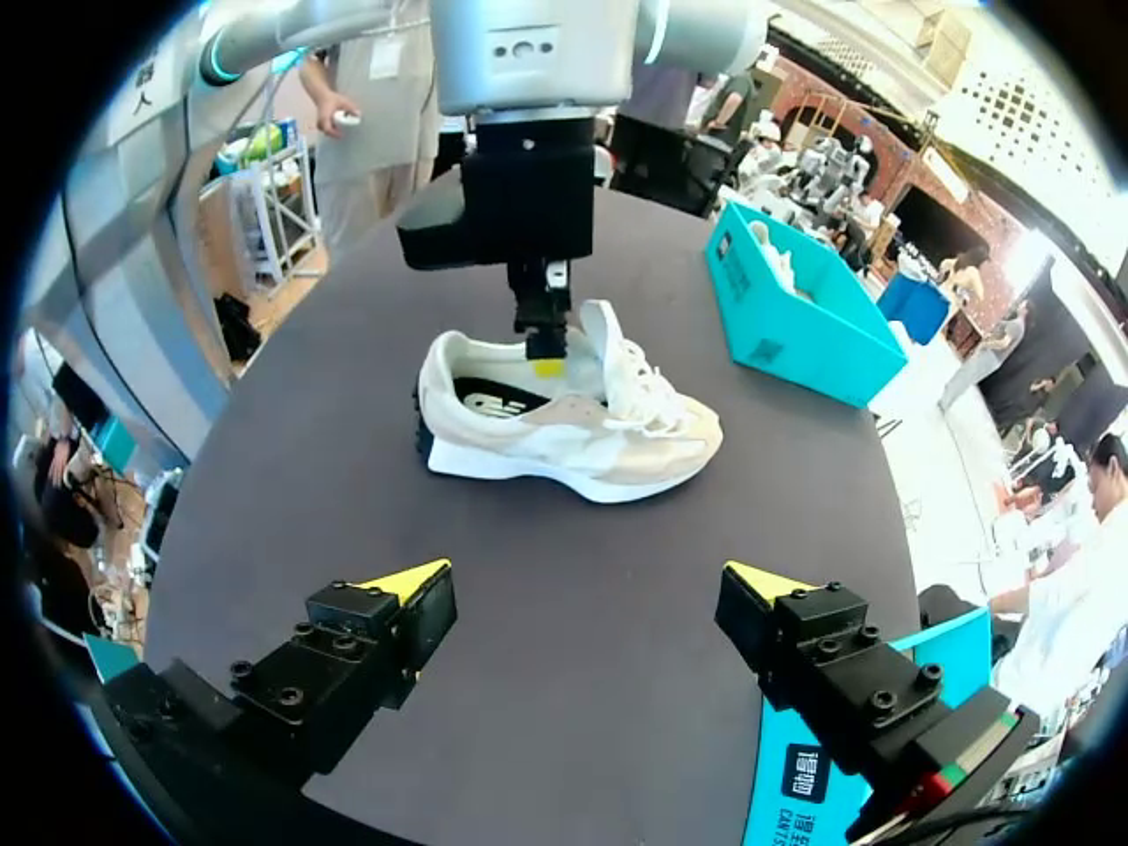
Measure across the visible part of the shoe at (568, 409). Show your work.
Actual size ≈ 24.0 cm
Edges: (417, 442), (672, 387)
Size in pixels = √((672 − 417)² + (442 − 387)²) = 261 px
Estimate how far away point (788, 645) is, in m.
0.064
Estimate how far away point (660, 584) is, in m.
0.311
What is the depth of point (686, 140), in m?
1.318
